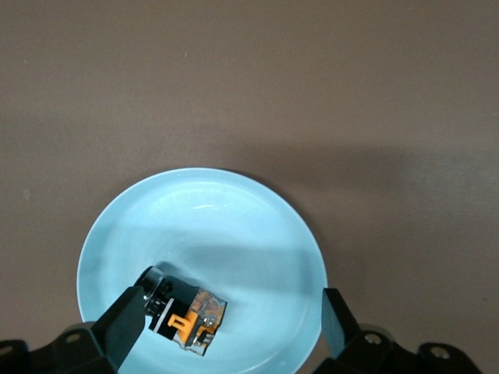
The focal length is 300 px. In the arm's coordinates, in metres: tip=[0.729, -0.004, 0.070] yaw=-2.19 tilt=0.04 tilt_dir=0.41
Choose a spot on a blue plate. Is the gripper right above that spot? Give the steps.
Blue plate: pixel (222, 233)
Going straight down, the gripper lands at: (241, 264)
Error right in the picture ≈ -0.014 m
Error up in the picture ≈ 0.025 m
Picture right, in the arm's axes = (cos(yaw), sin(yaw)) = (cos(-2.19), sin(-2.19)) = (-0.580, -0.814)
Picture up, in the arm's axes = (-sin(yaw), cos(yaw)) = (0.814, -0.580)
Move = error right × picture right + error up × picture up = -0.014 × (-0.580, -0.814) + 0.025 × (0.814, -0.580) = (0.028, -0.003) m
Goal = tip + move = (0.729, -0.004) + (0.028, -0.003) = (0.757, -0.007) m
Length of the move = √(0.028² + (-0.003)²) = 0.028 m
Lined up (within 0.02 m)? 0.028 ≥ 0.02, so no
